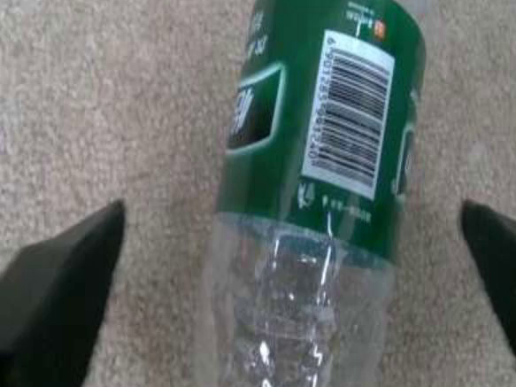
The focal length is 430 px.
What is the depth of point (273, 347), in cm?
11.7
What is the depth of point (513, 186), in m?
0.19
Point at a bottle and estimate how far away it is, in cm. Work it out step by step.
Location: (297, 283)
Edge pixels: (220, 186), (400, 211)
Size in the image = √((400 − 220)² + (211 − 186)²) = 182 px
Real size ≈ 5.2 cm
Distance from the camera = focal length × real size / size in the image = 430 × 5.2 / 182 = 12.3 cm
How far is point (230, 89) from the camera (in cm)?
18.0
